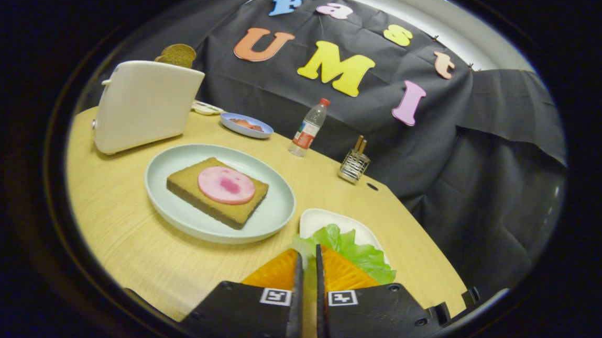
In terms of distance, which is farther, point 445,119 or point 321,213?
point 445,119

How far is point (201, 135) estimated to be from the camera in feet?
1.303

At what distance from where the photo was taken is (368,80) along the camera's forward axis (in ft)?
2.476

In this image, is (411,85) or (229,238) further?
(411,85)

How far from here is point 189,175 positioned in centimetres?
17.4

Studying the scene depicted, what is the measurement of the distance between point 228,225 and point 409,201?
3.508 feet

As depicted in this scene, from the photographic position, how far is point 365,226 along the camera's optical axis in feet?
0.897

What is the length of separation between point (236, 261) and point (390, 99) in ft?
3.306

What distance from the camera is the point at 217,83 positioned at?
0.753 m

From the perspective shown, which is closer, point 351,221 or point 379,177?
point 351,221

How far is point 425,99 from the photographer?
2.367 feet

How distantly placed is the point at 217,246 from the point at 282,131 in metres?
0.798

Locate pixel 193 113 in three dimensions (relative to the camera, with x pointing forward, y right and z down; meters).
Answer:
(0.538, -0.442, -0.254)

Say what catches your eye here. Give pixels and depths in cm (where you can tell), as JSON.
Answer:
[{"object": "brown bread slice", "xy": [188, 187], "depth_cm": 15.6}, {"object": "plastic bottle", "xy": [308, 127], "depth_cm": 55.0}, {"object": "light wooden table", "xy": [115, 242]}, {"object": "wire holder", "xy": [354, 162]}, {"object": "small white tray", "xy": [319, 217], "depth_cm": 26.5}, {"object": "white toaster", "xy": [144, 105]}]

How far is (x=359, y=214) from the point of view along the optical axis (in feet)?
1.126

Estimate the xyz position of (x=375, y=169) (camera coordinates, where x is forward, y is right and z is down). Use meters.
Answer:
(0.921, 0.436, 0.004)

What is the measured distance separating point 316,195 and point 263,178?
132 mm

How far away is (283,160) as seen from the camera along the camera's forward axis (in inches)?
19.71
